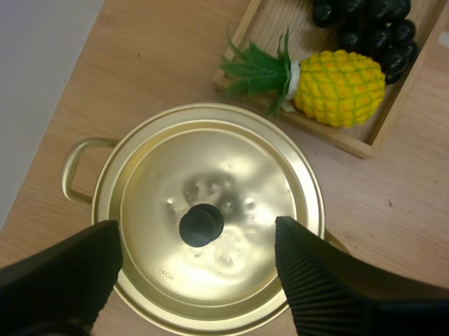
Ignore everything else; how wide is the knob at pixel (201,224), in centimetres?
about 3.2 centimetres
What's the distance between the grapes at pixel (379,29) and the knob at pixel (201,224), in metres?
about 0.202 metres
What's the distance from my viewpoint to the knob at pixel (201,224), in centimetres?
about 17.2 centimetres
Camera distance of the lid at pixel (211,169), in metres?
about 0.199 metres
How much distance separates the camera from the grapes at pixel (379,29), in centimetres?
about 21.2 centimetres
